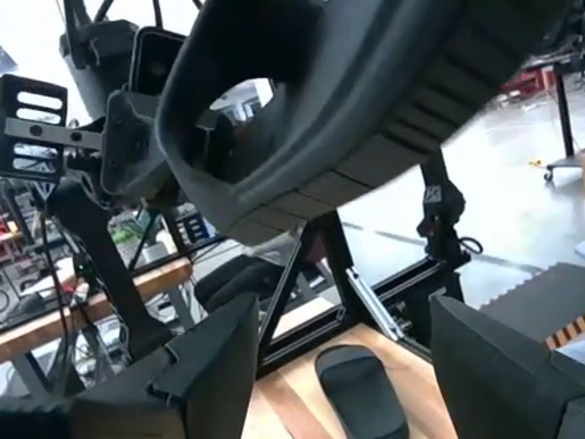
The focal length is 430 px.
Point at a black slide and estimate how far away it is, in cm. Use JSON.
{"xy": [355, 382], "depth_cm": 61.7}
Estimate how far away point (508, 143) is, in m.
5.245
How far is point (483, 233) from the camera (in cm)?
330.6
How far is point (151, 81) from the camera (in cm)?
26.9
